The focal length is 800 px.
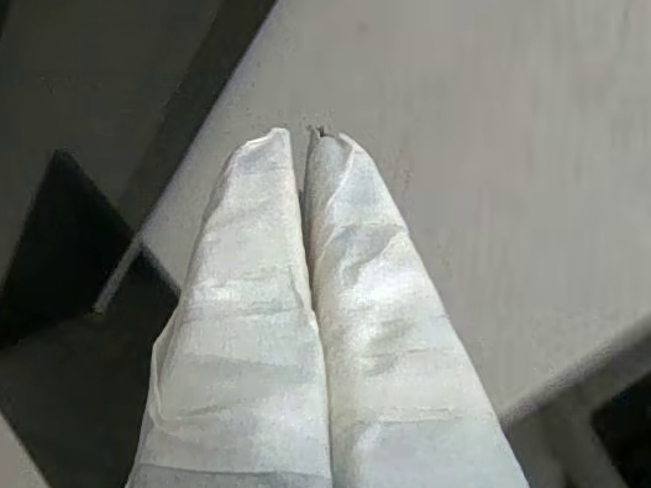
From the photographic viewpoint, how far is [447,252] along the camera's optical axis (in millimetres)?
394

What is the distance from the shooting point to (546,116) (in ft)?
1.131

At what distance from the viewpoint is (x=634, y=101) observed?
0.325 meters

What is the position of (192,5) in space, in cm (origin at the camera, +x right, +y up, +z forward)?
(-6.1, 10.9, 34.9)

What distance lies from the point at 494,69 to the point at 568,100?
3.3 cm

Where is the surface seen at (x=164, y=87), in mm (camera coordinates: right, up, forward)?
(-82, 79, 387)

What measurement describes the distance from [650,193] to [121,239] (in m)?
0.298

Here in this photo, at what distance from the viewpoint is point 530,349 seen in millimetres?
391

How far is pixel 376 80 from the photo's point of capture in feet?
1.244

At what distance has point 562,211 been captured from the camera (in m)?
0.357

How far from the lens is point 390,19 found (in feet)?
1.194

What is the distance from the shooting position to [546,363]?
0.391 metres

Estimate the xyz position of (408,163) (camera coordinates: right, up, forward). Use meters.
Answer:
(0.038, 0.039, 0.388)

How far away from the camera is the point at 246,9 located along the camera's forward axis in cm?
38.1
